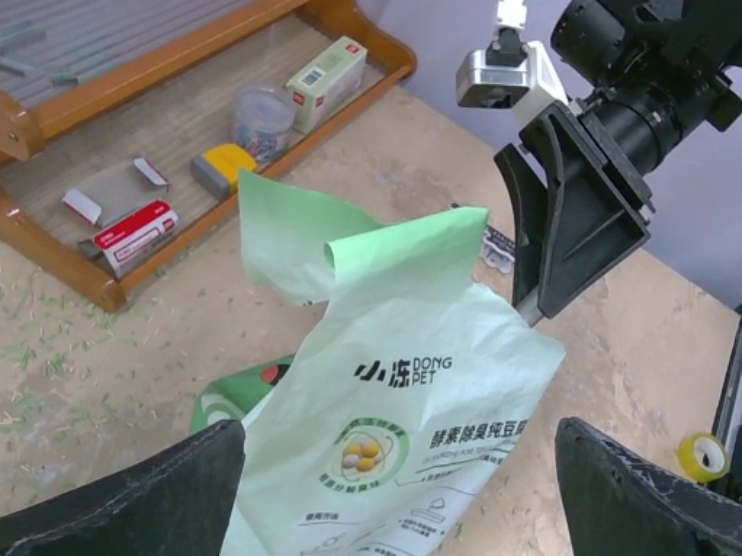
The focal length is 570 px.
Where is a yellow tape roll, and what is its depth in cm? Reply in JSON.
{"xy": [702, 453], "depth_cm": 56.3}
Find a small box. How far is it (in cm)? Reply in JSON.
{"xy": [330, 77], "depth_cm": 60.1}
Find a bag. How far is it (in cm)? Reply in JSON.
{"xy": [379, 431], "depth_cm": 27.7}
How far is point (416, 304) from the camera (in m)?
0.27
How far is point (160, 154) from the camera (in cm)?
55.3
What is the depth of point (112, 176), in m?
0.51
